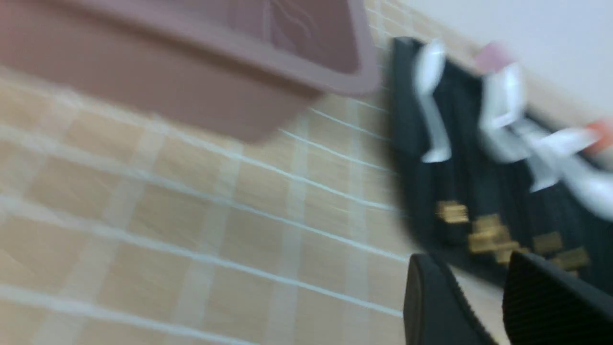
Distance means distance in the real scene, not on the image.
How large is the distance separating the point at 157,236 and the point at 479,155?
1.133 ft

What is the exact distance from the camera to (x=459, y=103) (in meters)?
0.50

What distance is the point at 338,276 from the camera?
0.915 ft

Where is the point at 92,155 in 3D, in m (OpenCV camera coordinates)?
(-0.116, -0.012, 0.234)

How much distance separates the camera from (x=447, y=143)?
431mm

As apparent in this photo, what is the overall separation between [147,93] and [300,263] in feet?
0.45

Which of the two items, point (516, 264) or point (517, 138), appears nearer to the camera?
point (516, 264)

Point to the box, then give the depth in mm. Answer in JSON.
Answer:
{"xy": [215, 91], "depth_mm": 243}

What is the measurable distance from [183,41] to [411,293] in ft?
0.52

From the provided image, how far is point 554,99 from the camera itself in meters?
0.73

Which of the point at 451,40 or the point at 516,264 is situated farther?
the point at 451,40

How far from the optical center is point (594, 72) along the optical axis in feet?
2.27

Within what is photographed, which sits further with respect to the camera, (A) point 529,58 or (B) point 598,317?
(A) point 529,58

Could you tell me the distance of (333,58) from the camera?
28.4 centimetres

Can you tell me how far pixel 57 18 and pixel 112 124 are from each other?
6.9 cm

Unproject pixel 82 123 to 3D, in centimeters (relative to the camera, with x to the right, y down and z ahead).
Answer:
(-12.6, -3.0, 24.2)

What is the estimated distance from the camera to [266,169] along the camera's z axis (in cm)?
29.7

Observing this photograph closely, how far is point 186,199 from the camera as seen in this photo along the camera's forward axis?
0.817 feet
